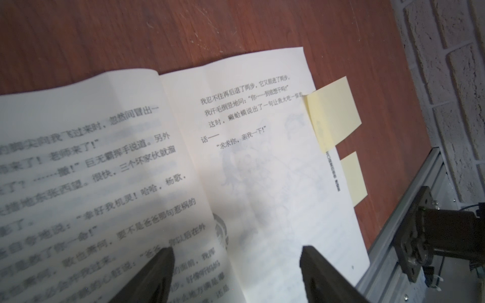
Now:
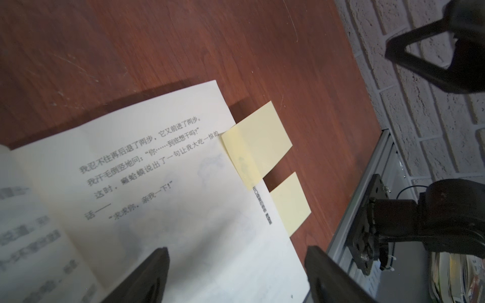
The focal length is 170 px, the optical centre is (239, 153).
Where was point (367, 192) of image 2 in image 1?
[416, 200]
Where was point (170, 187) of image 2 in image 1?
[264, 131]
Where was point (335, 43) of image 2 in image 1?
[392, 50]
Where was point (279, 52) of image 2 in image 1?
[344, 46]
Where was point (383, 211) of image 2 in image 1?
[438, 221]
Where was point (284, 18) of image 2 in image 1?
[350, 17]
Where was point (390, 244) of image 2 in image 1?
[437, 263]
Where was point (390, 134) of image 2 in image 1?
[440, 153]
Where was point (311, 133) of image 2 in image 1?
[367, 126]
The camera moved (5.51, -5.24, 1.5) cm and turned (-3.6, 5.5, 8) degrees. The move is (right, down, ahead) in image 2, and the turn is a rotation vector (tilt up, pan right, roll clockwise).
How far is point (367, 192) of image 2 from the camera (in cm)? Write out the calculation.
Same point in image 1: (416, 200)
Lens distortion: small
Corrected for the turn = (416, 200) rotated by (3.6, -5.5, -8) degrees = (387, 164)
Shift in y = 164 - 192 = -28 px
Pixels from centre = 164 - 153 = 11 px
Depth = (focal length * move down - pixels from centre * move ahead) / shift = (170 * (-5.24) - 11 * 1.5) / (-28) = (-890.8 - 16.5) / (-28) = -907.3 / (-28) = 32.4 cm
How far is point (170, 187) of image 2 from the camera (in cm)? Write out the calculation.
Same point in image 1: (264, 131)
Lens distortion: small
Corrected for the turn = (264, 131) rotated by (3.6, -5.5, -8) degrees = (244, 118)
Shift in x = 244 - 170 = 74 px
Pixels from centre = 244 - 239 = 5 px
Depth = (focal length * move right - pixels from centre * move ahead) / shift = (170 * 5.51 - 5 * 1.5) / 74 = (936.7 - 7.5) / 74 = 929.2 / 74 = 12.6 cm
